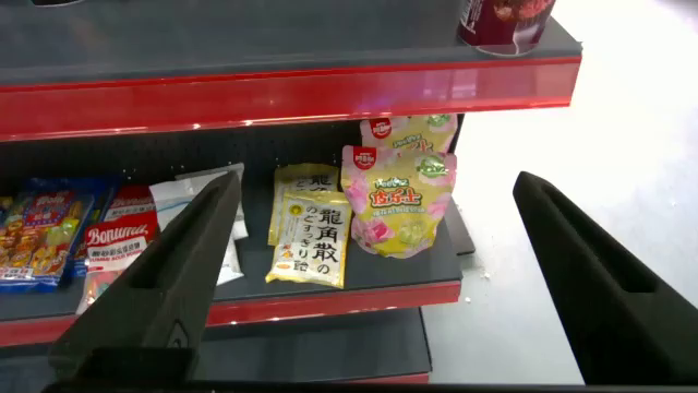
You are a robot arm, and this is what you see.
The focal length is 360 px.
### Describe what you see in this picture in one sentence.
Between the two dark fingers of your gripper, a dark shelf unit with red edges holds colourful snack packets, beside a pale floor.

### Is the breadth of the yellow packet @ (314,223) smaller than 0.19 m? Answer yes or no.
yes

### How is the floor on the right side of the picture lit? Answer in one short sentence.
The floor there is brightly lit and looks almost white near the top.

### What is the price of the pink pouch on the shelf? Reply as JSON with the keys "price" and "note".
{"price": null, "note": "I can't tell the price of the pink pouch from this photo."}

